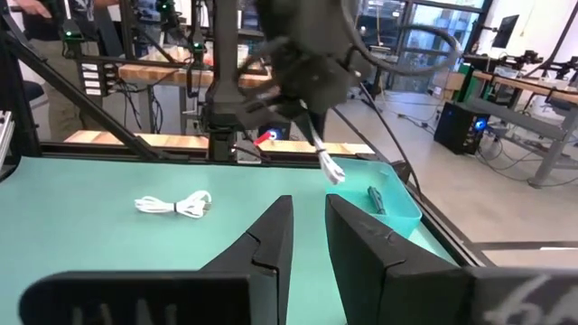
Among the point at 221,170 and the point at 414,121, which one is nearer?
the point at 221,170

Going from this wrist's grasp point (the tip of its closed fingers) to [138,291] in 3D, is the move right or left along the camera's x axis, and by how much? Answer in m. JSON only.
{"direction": "left", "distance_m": 0.028}

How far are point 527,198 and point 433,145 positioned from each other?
105.7 centimetres

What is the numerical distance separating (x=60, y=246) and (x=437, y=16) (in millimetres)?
5205

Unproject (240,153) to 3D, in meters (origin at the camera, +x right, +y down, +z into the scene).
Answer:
(-0.100, -0.014, 0.631)

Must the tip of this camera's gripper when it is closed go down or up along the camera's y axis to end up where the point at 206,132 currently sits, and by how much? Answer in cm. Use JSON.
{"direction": "up", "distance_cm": 7.1}

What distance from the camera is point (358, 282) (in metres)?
0.07

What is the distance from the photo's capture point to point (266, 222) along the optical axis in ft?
0.27

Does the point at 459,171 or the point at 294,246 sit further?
the point at 459,171

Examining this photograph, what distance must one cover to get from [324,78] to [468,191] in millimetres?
2510

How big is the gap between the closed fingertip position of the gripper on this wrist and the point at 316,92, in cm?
22.7

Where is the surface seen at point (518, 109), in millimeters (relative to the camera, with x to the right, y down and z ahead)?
(2667, -574, 3335)

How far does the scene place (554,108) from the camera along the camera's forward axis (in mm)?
2697

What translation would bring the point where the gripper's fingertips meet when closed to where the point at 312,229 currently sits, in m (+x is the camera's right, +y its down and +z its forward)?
(0.028, 0.090, 0.347)

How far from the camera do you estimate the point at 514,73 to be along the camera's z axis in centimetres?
299.9

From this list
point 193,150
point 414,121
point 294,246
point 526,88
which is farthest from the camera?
point 414,121

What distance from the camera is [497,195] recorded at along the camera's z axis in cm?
234.6

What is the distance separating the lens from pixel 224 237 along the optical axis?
0.42m

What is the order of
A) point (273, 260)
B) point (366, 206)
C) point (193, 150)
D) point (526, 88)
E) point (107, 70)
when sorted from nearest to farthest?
1. point (273, 260)
2. point (366, 206)
3. point (193, 150)
4. point (107, 70)
5. point (526, 88)

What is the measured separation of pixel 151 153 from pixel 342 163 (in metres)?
0.38

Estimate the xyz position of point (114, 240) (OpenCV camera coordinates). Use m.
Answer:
(-0.232, 0.109, 0.390)

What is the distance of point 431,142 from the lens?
10.895 feet

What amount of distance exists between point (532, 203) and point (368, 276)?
2937 millimetres

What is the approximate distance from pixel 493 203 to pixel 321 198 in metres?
2.28

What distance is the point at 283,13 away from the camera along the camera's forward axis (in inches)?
10.05

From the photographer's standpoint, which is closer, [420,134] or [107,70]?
[107,70]

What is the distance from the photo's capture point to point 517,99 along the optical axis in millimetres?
3234
